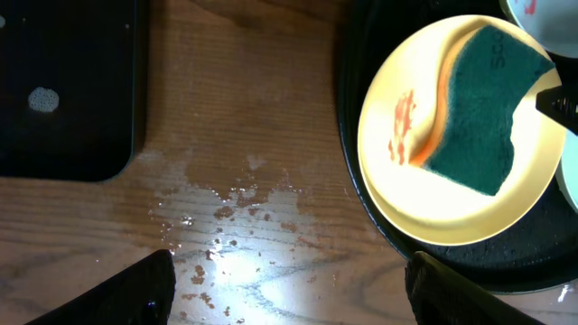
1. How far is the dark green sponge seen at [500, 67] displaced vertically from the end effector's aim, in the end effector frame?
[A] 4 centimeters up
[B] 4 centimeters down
[A]
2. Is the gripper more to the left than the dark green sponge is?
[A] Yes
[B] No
[A]
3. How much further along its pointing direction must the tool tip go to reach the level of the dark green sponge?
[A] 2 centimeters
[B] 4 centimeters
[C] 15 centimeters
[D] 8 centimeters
[C]
